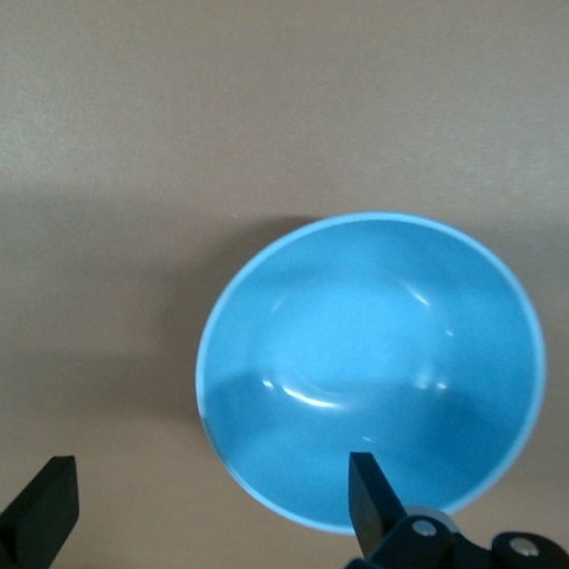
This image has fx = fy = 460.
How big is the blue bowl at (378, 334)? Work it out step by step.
True size ~ 13.6 cm
Edges: (198, 403), (541, 335)
Size in the image = sqrt((541 - 198)**2 + (403 - 335)**2) = 350 px
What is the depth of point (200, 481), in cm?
25.2
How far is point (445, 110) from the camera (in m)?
0.207
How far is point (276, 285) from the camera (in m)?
0.212
